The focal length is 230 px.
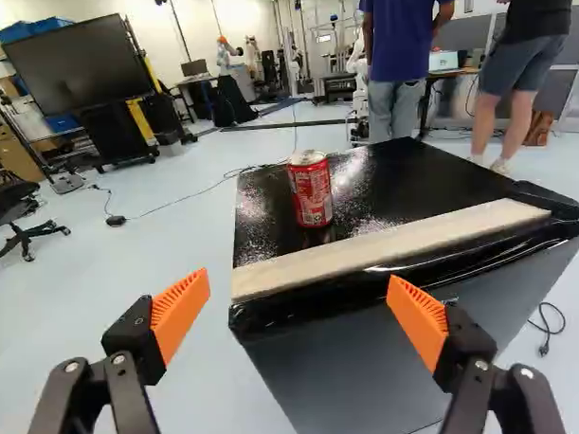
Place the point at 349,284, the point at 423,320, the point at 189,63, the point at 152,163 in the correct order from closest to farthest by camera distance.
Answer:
the point at 423,320
the point at 349,284
the point at 152,163
the point at 189,63

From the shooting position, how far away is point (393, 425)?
55.2 cm

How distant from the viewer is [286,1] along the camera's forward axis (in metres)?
6.775

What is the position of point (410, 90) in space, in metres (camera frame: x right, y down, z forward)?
(0.908, -0.944, 1.686)

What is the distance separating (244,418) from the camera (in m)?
0.782

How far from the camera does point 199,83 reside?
628.0 centimetres

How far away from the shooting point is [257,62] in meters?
7.552

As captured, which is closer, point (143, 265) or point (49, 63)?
point (143, 265)

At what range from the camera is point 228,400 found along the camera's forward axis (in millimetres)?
840

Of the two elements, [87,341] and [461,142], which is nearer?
[87,341]

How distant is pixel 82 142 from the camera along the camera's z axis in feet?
14.744

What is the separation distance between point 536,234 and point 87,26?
4454mm

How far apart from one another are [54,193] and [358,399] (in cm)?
475.7

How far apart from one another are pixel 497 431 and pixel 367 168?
0.952 m

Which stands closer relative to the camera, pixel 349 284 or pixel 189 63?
pixel 349 284

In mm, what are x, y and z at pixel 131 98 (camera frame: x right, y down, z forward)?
(-2182, -1635, 3279)

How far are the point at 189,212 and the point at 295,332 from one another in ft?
7.170

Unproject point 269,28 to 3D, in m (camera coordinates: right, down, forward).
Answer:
(-0.614, -5.859, 7.312)

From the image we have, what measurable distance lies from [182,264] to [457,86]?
3.245 metres

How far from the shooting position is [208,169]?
124.53 inches

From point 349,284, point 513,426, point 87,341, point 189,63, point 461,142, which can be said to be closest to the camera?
point 513,426

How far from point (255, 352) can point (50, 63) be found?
4.577 meters

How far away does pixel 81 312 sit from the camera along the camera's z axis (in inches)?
53.82
